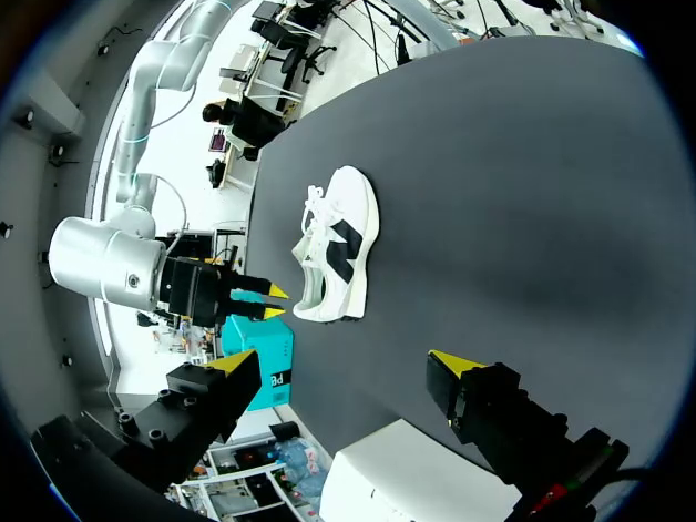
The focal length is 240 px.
### please estimate depth for the spot at (225, 227)
(in centimeters) Answer in JSON.
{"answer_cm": 289.3}

### Please report the distance between the lens and the spot at (347, 362). (in centimeters) Answer in JSON.
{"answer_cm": 45.8}

### Judging by depth only, is the spot at (297, 146) nearer to the viewer than the spot at (473, 180)? Answer in JSON.
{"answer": false}

### Compute the depth of the spot at (510, 162) in camera coordinates. (in centimeters) Answer in JSON.
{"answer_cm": 22.8}

### Determine whether the spot at (157, 381) is positioned at a distance of less than 520 centimeters from the camera. Answer in JSON.
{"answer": true}

### How much distance lies between the spot at (157, 381) and the spot at (225, 227), point to point (centimeters)? Answer in JSON.
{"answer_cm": 262.9}

